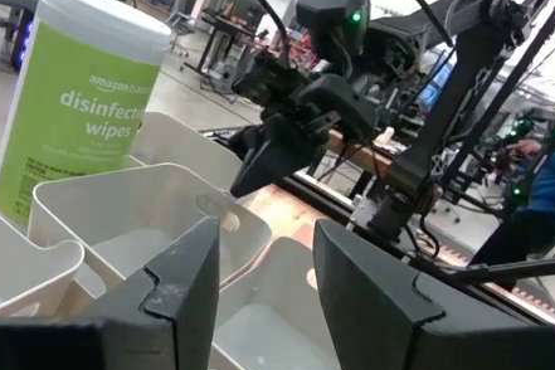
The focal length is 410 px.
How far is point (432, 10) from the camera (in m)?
0.49
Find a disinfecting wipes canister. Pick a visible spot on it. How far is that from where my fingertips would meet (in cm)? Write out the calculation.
Where the fingertips would meet: at (270, 244), depth ≈ 11.0 cm
Disinfecting wipes canister: at (97, 49), depth ≈ 29.8 cm
Ahead = object depth − fingertip depth = 29.8 − 11.0 = 18.8 cm
Right of the fingertips ≈ -10.9 cm
Down from the fingertips ≈ -11.0 cm
Total distance = √(ahead² + right² + down²) = √(18.8² + (-10.9)² + (-11.0)²) = 24.4 cm
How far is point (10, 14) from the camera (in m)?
3.56
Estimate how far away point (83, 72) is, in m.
0.30
